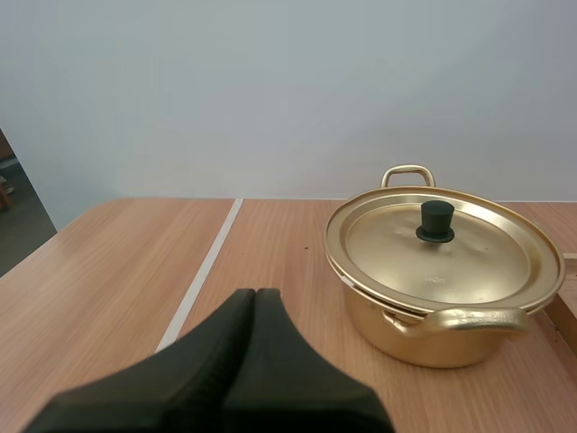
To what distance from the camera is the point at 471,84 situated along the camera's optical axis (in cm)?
39.0

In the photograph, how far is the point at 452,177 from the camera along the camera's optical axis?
453 millimetres

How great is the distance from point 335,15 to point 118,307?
0.365 m

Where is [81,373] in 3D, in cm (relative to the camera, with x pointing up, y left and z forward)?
(-11.9, 16.1, 26.1)

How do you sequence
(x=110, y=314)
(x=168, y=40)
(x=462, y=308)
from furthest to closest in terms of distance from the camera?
1. (x=168, y=40)
2. (x=110, y=314)
3. (x=462, y=308)

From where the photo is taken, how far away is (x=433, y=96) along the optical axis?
15.85 inches

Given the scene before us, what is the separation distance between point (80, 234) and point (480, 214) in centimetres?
44.9

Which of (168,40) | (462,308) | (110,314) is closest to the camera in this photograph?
(462,308)

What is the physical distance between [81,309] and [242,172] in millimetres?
253

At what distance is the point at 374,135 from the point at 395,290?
25.8 cm

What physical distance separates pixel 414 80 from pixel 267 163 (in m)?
0.207

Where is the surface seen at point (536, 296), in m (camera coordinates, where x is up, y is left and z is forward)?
(-0.049, -0.146, 0.210)

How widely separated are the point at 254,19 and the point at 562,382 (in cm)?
42.5

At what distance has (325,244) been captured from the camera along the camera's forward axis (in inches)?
10.51

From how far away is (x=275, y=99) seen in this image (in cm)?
42.6

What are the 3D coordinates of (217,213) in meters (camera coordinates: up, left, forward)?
(0.003, 0.103, 0.469)

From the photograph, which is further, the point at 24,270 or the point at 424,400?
the point at 24,270

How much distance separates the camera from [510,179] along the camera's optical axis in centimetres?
44.5

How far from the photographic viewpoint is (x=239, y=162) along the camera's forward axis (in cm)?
47.8

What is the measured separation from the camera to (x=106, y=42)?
1.355ft

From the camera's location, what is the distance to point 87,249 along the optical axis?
1.326ft

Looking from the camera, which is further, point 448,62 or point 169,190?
point 169,190

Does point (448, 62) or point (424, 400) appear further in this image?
point (448, 62)
